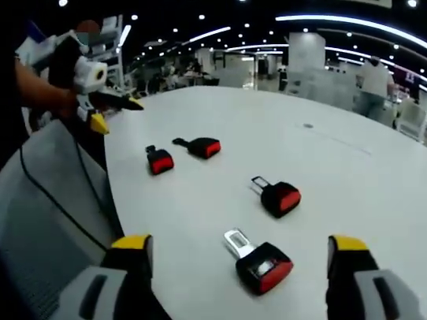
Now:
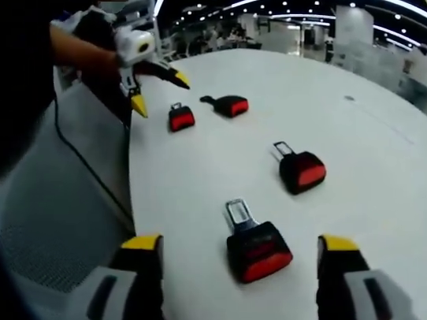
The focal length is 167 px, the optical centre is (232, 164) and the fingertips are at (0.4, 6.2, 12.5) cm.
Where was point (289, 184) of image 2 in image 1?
[272, 211]
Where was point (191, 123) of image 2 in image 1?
[170, 166]
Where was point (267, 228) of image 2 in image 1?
[267, 247]
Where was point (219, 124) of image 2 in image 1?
[196, 165]
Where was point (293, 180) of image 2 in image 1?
[275, 206]
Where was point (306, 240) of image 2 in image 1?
[298, 253]
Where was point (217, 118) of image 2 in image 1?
[193, 160]
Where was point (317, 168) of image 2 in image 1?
[293, 193]
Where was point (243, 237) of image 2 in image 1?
[250, 257]
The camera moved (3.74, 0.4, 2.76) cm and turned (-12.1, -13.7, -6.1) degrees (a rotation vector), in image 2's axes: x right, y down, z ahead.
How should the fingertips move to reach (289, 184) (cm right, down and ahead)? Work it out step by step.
Match in image 1: (272, 211)
Lens distortion: small
Corrected for the turn = (272, 211) rotated by (12.1, 13.7, 6.1) degrees = (311, 183)
Parallax in x = 311 - 289 = 22 px
Pixels from centre = 311 - 232 = 79 px
Depth = (focal length * move right - pixels from centre * move ahead) / parallax = (167 * 3.74 - 79 * 2.76) / 22 = (624.58 - 218.04) / 22 = 406.54 / 22 = 18.5 cm
Right of the camera ~ 6.7 cm
Down from the camera ~ 2.4 cm
Offset = (right, down, depth) - fingertips = (6.7, 2.4, 18.5) - (0.4, 6.2, 12.5) = (6.3, -3.8, 6.0) cm
Between the fingers? no
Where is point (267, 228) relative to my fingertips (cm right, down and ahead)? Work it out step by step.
Match in image 1: (267, 247)
Lens distortion: significant, but it mostly cancels in the depth
Corrected for the turn = (267, 247) rotated by (12.1, 13.7, 6.1) degrees = (299, 216)
Parallax in x = 299 - 267 = 32 px
Pixels from centre = 299 - 232 = 67 px
Depth = (focal length * move right - pixels from centre * move ahead) / parallax = (167 * 3.74 - 67 * 2.76) / 32 = (624.58 - 184.92) / 32 = 439.66 / 32 = 13.7 cm
Right of the camera ~ 3.1 cm
Down from the camera ~ 5.7 cm
Offset = (right, down, depth) - fingertips = (3.1, 5.7, 13.7) - (0.4, 6.2, 12.5) = (2.7, -0.5, 1.2) cm
Between the fingers? maybe
